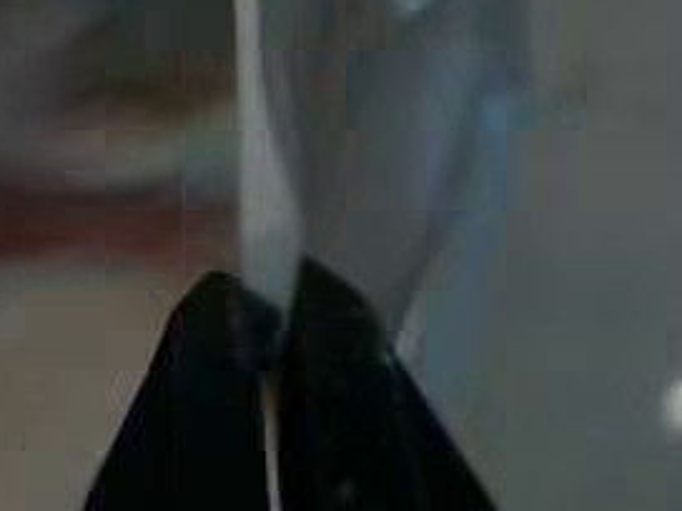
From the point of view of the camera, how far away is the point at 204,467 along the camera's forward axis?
0.256 ft

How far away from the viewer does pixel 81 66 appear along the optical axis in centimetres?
111.7

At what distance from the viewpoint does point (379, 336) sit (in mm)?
89

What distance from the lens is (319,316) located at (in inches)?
3.54

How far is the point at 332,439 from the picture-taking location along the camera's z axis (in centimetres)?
7.8

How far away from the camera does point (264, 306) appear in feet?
0.308

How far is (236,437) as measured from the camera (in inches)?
3.21
